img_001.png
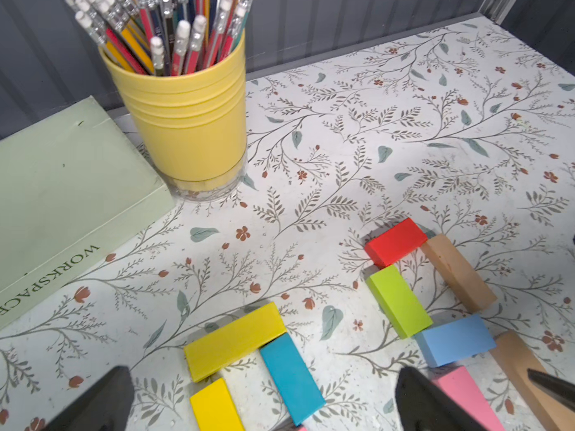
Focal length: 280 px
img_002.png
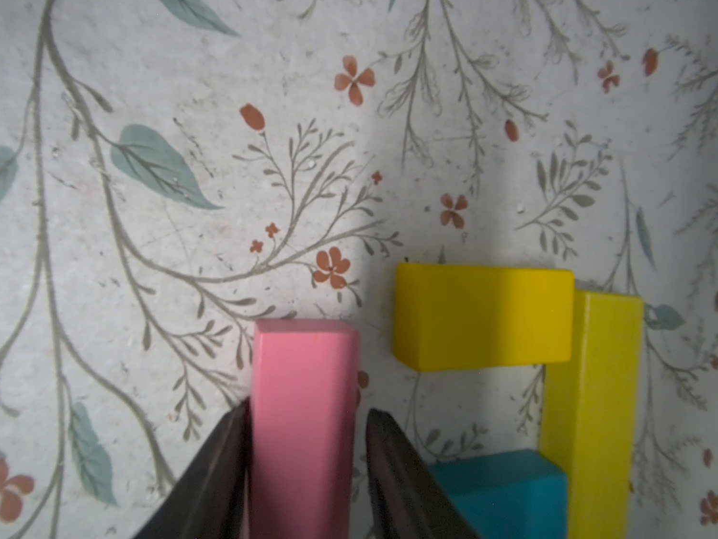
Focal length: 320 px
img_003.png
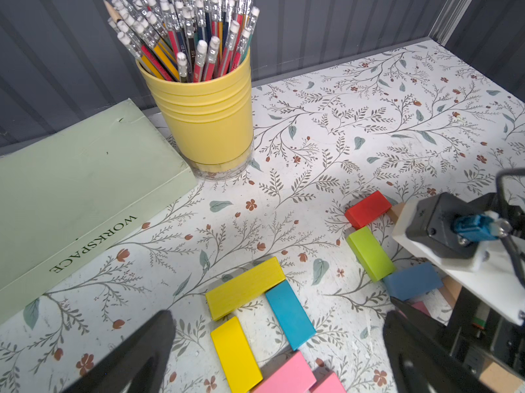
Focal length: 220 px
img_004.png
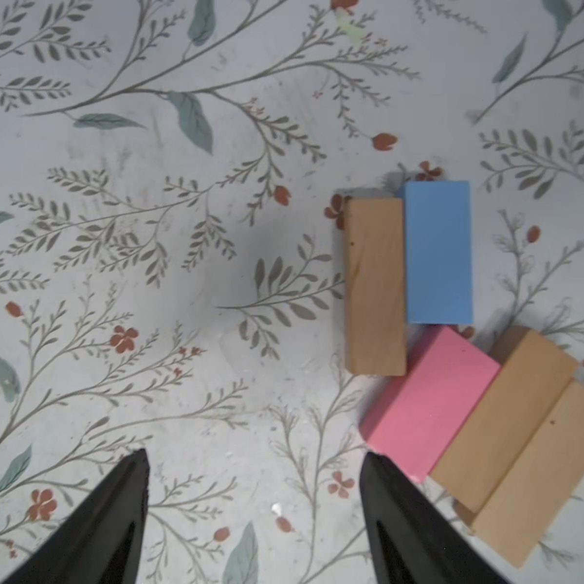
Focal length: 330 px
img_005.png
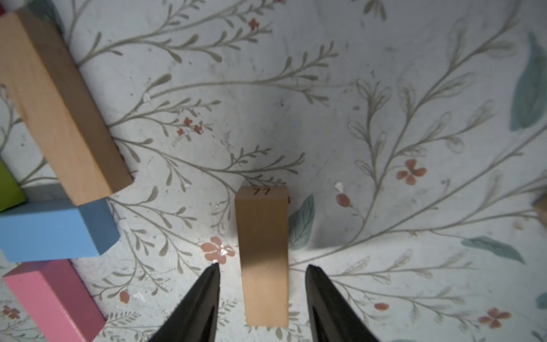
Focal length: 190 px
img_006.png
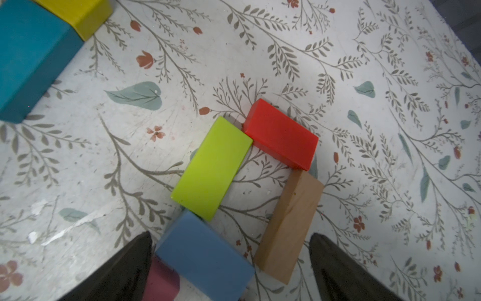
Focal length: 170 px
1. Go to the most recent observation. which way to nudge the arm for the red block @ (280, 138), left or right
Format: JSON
{"estimate": "right"}
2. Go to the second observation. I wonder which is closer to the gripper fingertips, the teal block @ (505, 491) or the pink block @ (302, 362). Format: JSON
{"estimate": "pink block"}
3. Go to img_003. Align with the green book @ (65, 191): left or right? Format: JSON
{"estimate": "left"}
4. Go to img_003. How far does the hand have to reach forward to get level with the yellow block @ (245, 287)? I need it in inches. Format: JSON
{"estimate_in": 4.7}
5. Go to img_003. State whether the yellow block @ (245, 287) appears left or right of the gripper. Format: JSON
{"estimate": "left"}
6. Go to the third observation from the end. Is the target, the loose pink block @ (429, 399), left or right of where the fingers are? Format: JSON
{"estimate": "right"}
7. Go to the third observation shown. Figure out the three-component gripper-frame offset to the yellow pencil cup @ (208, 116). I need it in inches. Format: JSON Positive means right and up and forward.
{"right_in": -2.9, "up_in": 2.1, "forward_in": 7.1}
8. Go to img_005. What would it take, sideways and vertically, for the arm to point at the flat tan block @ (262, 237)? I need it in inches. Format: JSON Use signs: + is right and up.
{"right_in": -0.1, "up_in": 0.7}
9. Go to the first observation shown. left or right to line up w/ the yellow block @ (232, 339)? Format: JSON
{"estimate": "left"}
